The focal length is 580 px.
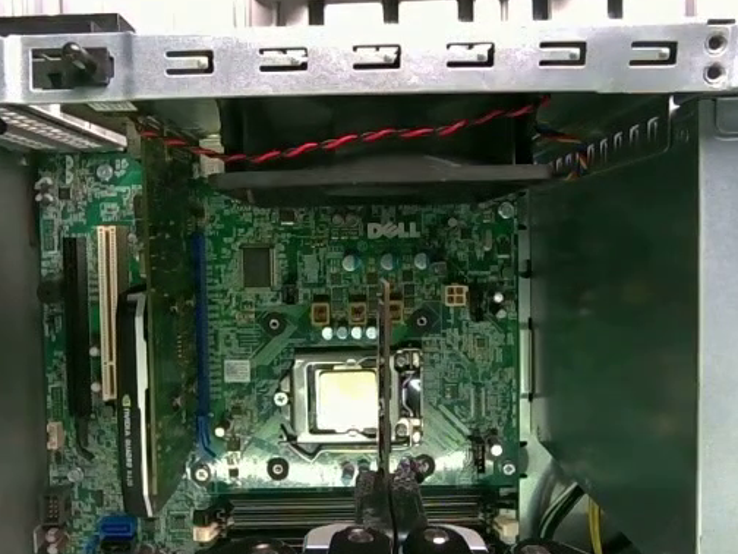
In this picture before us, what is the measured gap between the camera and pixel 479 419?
0.302 metres

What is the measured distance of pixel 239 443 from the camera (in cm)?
29.8

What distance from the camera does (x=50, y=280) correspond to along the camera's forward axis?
28.8 centimetres

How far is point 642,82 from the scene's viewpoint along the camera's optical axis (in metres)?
0.139

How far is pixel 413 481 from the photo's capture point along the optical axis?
0.152m

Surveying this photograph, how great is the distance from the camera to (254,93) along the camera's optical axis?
5.31 inches

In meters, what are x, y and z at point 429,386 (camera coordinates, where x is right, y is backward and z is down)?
(0.031, -0.300, 0.056)

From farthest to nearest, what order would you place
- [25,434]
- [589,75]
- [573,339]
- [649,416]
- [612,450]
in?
[25,434]
[573,339]
[612,450]
[649,416]
[589,75]

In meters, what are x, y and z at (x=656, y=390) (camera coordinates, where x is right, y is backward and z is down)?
(0.088, -0.180, 0.035)

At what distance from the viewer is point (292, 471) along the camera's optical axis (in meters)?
0.300

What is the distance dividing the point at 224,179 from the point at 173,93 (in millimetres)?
25

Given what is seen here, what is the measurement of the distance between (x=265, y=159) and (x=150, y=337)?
0.110m

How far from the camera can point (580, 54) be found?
13.7 centimetres

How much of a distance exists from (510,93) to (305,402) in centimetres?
19.9

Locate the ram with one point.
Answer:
(384,349)

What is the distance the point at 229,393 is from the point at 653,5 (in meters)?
0.301

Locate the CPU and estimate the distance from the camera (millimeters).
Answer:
[340, 399], 293 millimeters

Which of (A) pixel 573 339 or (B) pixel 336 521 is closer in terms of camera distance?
(A) pixel 573 339

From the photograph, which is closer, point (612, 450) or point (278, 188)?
point (278, 188)
